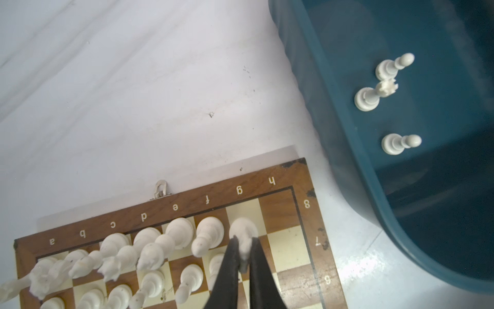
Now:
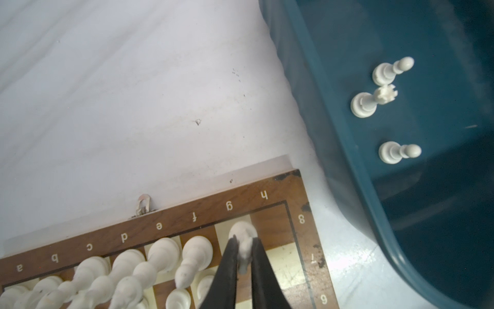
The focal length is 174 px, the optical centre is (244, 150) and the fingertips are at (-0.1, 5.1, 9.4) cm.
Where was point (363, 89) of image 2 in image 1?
[366, 85]
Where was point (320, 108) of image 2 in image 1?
[323, 96]
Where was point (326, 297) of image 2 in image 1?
[330, 277]
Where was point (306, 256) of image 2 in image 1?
[311, 238]
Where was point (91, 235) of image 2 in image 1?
[115, 214]
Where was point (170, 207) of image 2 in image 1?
[185, 190]
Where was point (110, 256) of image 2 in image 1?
[131, 233]
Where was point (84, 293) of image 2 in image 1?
[113, 257]
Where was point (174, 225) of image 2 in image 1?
[188, 207]
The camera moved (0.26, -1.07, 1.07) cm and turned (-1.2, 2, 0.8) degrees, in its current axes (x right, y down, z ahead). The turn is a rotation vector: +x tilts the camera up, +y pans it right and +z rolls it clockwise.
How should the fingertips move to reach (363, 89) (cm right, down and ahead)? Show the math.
In image 1: (366, 85)
Lens distortion: small
Without the rotation = (366, 85) rotated by (1.2, -2, -0.8) degrees = (357, 81)
Disparity in y = 81 - 89 = -8 px, too small to triangulate
Estimated depth: about 13.9 cm
Right of the camera: about 9.5 cm
Down from the camera: about -4.5 cm
Offset = (right, down, depth) - fingertips = (9.5, -4.5, 13.9) - (-0.1, 5.1, 9.4) = (9.6, -9.6, 4.5) cm
If I closed now, would that point be between the fingertips? no
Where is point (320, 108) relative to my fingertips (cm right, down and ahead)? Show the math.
In image 1: (323, 96)
Lens distortion: small
Without the rotation = (323, 96) rotated by (1.2, -2, -0.8) degrees = (316, 92)
Disparity in y = 92 - 108 = -16 px
Pixels from centre = 92 - 150 = -58 px
Depth = (focal length * move down - pixels from centre * move ahead) / disparity = (174 * (-1.07) - (-58) * 1.07) / (-16) = (-186.18 - (-62.06)) / (-16) = -124.12 / (-16) = 7.8 cm
Right of the camera: about 3.4 cm
Down from the camera: about -1.7 cm
Offset = (right, down, depth) - fingertips = (3.4, -1.7, 7.8) - (-0.1, 5.1, 9.4) = (3.5, -6.8, -1.6) cm
If I closed now, would that point be between the fingertips? no
